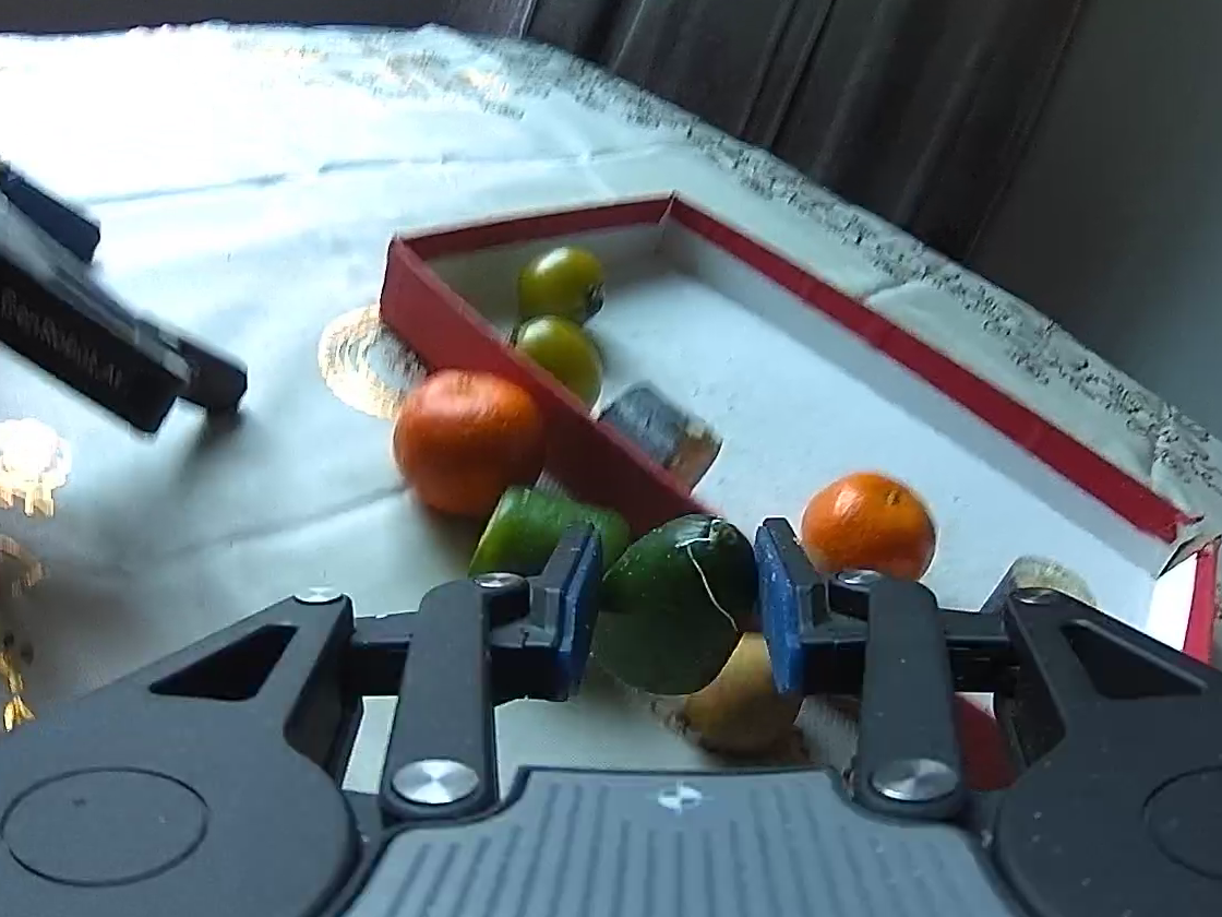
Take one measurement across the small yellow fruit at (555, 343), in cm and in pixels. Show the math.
Actual size ≈ 3.1 cm
Endpoints: (527, 321), (600, 378)
Apparent size = √((600 - 527)² + (378 - 321)²) = 93 px
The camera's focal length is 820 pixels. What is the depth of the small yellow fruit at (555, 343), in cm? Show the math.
Depth = focal length × actual size / apparent size = 820 × 3.1 / 93 = 27.3 cm
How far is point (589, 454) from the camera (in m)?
0.236
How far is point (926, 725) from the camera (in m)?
0.064
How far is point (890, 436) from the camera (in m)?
0.352
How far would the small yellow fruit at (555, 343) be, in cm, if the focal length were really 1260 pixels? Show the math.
Depth = focal length × actual size / apparent size = 1260 × 3.1 / 93 = 42.0 cm
